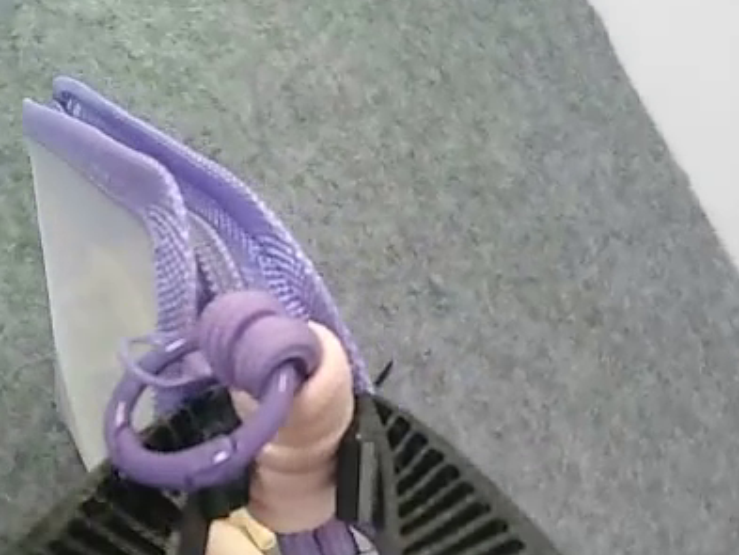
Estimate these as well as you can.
Please report how much more distance separates the camera from the spot at (207, 29) than from the spot at (390, 416).
=> 12 in.
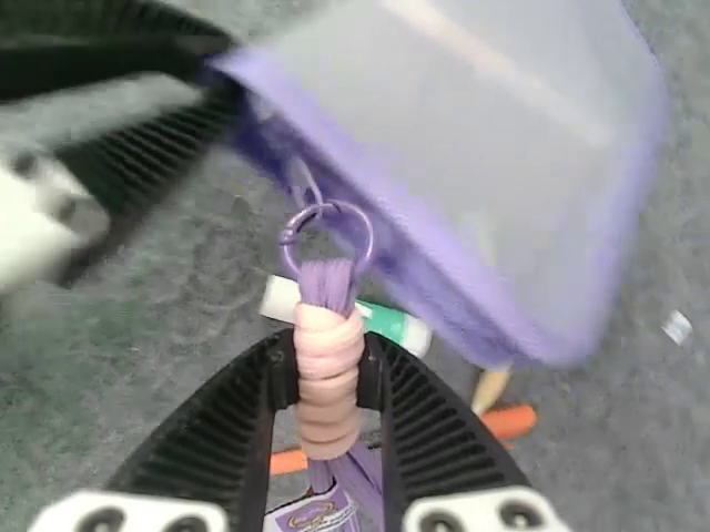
Please report how much more distance separates the camera from the spot at (611, 114) than from the spot at (95, 54).
=> 5 in.
